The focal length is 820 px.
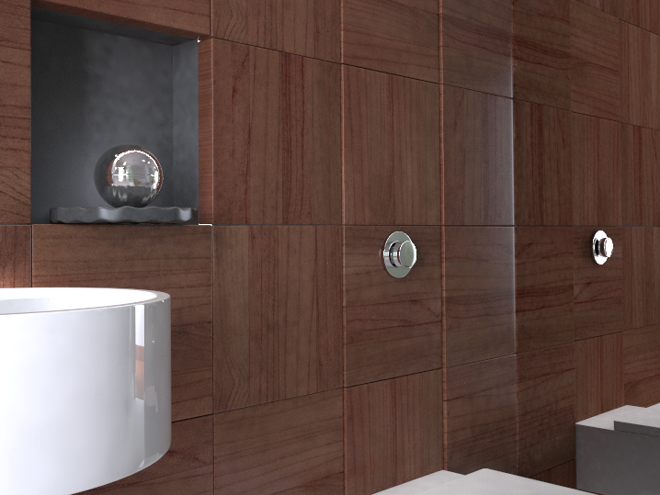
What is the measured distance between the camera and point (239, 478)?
55.8 inches

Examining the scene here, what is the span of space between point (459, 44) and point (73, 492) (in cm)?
141

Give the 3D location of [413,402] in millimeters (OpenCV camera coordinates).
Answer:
(177, 331, 1750)

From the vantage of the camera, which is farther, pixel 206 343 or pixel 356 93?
pixel 356 93

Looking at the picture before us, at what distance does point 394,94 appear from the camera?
170 centimetres

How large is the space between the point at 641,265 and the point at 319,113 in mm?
810

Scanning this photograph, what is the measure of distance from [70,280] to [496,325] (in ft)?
3.64

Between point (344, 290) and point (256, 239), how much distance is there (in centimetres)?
24

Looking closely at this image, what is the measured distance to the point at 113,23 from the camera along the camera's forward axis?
1.29m

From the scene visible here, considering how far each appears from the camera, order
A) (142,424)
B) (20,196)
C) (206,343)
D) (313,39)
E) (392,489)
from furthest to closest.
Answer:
(392,489) > (313,39) > (206,343) > (20,196) > (142,424)

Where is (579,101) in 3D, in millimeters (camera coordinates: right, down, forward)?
(585, -343, 1899)

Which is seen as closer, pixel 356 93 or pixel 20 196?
pixel 20 196

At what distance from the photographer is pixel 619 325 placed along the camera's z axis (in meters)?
1.84

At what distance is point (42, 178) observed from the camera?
1279 millimetres

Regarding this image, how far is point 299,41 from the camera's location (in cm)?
151

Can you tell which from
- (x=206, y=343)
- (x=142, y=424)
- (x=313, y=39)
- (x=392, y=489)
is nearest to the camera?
(x=142, y=424)

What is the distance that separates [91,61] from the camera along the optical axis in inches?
52.6

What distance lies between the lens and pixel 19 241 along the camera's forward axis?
1134mm

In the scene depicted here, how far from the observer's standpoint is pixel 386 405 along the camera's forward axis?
66.5 inches

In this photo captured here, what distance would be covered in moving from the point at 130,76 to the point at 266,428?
659mm

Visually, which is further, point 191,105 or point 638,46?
point 638,46

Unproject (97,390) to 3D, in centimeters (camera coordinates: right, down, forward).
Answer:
(-22, 13, 77)

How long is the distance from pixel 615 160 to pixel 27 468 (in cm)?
150
